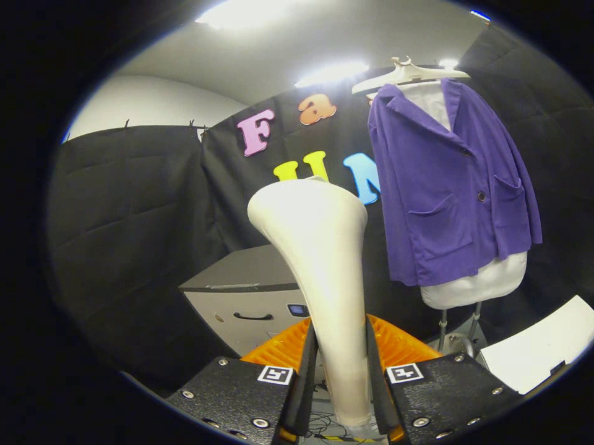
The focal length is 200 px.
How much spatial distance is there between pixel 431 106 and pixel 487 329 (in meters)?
1.43

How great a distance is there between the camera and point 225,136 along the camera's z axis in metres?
1.21

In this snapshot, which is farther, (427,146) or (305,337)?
(427,146)

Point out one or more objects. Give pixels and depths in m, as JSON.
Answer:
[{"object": "purple jacket", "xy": [451, 186], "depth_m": 0.367}, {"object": "mannequin", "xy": [475, 284], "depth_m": 0.350}]

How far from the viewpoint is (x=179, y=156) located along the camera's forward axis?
109.2 centimetres

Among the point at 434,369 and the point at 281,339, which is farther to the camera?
the point at 281,339

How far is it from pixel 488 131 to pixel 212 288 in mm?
796

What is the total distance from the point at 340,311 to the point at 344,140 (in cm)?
107.6

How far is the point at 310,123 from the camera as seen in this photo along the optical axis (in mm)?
1052

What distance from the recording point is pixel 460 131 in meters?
0.32

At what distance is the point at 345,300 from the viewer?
112 mm

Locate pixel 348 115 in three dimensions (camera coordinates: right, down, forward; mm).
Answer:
(253, -698, 975)

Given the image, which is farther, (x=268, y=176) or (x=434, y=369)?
(x=268, y=176)

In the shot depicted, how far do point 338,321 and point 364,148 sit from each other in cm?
103.9

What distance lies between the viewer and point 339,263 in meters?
0.12

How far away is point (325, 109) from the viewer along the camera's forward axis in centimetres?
101.6

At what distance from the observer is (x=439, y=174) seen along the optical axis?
0.38 meters

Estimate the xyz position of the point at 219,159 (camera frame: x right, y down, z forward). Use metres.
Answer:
(-0.526, -0.474, 1.220)
